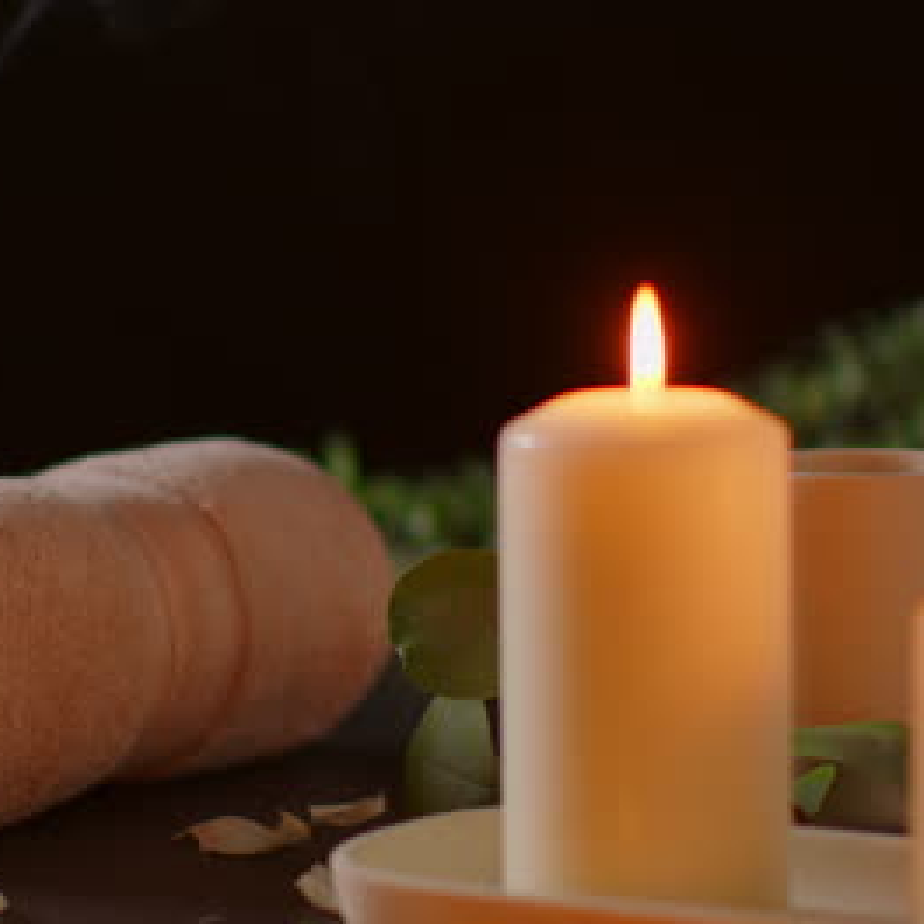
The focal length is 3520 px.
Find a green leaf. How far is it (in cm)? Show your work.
Location: (449, 624)
Opposite edges: (446, 554), (453, 698)
Size in the image = √((453 − 446)² + (698 − 554)²) = 144 px
True size ≈ 4.1 cm
Distance = focal length × true size / size in the image = 3520 × 4.1 / 144 = 100.2 cm
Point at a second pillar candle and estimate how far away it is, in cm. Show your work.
Location: (645, 642)
Opposite edges: (645, 292), (652, 894)
Size in the image = √((652 − 645)² + (894 − 292)²) = 602 px
True size ≈ 14.1 cm
Distance = focal length × true size / size in the image = 3520 × 14.1 / 602 = 82.4 cm
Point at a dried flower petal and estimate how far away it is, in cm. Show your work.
Location: (246, 834)
Opposite edges: (180, 834), (309, 831)
Size in the image = √((309 − 180)² + (834 − 831)²) = 129 px
True size ≈ 4.0 cm
Distance = focal length × true size / size in the image = 3520 × 4.0 / 129 = 109.1 cm
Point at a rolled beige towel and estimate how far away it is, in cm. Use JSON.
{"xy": [15, 645], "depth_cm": 106.3}
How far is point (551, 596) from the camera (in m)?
0.826
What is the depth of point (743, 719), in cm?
82.4
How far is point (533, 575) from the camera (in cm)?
83.0
